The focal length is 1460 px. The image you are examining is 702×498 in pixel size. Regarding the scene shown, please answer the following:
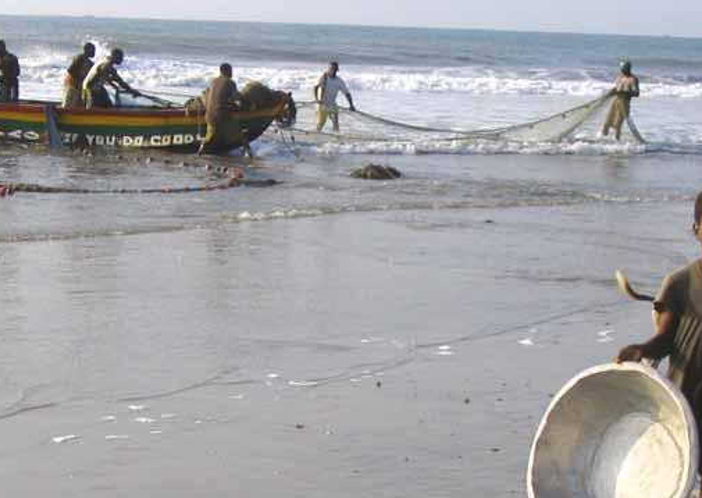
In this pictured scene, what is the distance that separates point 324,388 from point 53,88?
32501mm

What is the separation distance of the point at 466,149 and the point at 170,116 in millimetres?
5150

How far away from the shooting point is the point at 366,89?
1701 inches

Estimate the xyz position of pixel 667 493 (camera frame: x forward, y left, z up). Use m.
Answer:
(3.94, -0.85, -0.65)

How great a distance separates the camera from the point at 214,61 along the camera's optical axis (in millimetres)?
55343

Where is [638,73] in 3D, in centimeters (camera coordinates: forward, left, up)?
(6174, -1200, 734)

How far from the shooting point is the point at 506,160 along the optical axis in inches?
875

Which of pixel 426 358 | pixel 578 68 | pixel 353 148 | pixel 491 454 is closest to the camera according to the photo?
pixel 491 454

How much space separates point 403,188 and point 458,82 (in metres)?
30.5

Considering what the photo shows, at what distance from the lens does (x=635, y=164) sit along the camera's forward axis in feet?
73.2

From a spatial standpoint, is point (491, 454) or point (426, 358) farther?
point (426, 358)

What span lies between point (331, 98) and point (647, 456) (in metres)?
19.9

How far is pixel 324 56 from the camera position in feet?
203

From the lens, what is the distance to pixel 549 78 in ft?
177

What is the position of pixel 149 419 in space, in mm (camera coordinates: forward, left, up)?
(6014, 838, -709)

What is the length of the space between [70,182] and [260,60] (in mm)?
42464

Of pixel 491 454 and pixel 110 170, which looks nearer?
pixel 491 454

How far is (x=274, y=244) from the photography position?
11697 mm

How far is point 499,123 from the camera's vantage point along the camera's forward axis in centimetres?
3079

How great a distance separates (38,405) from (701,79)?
174 ft

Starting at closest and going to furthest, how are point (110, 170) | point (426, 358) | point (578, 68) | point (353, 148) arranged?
point (426, 358)
point (110, 170)
point (353, 148)
point (578, 68)

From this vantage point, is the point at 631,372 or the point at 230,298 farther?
the point at 230,298

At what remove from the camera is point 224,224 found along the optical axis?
13.0 metres
